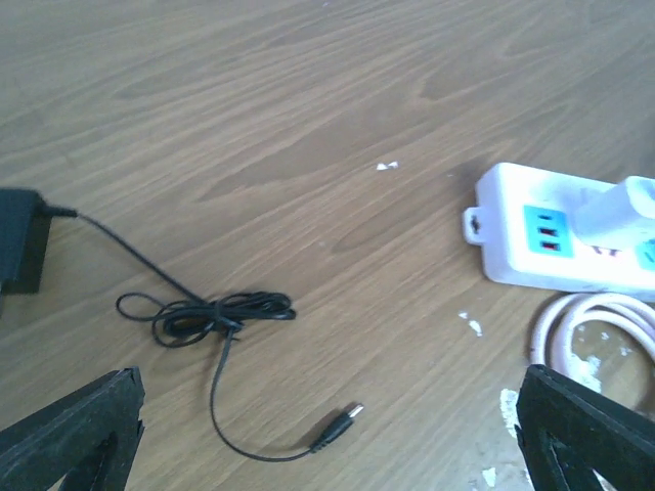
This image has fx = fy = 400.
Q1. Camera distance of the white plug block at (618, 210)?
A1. 0.232 meters.

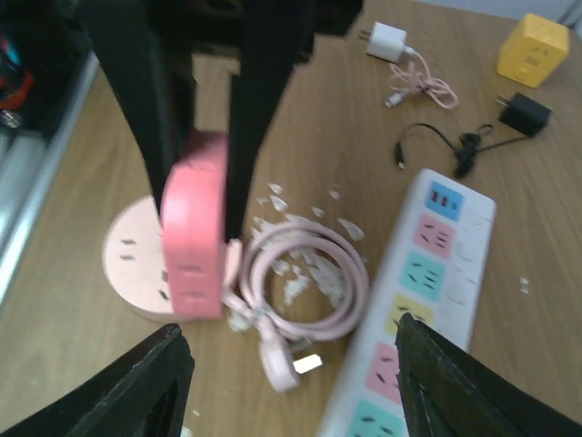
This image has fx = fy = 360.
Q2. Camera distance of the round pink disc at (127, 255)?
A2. 0.260 meters.

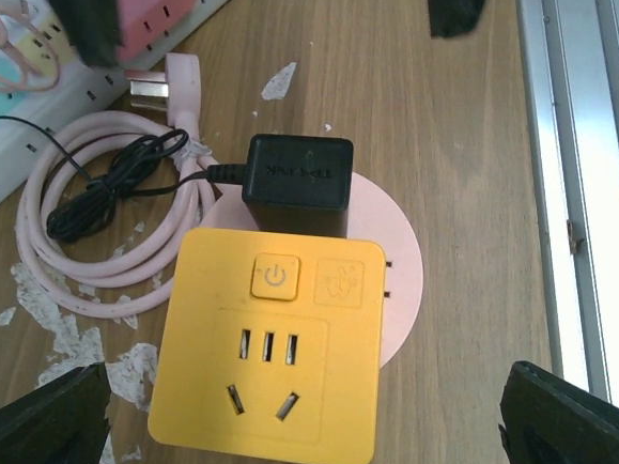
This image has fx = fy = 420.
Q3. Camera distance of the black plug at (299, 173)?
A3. 0.137 meters.

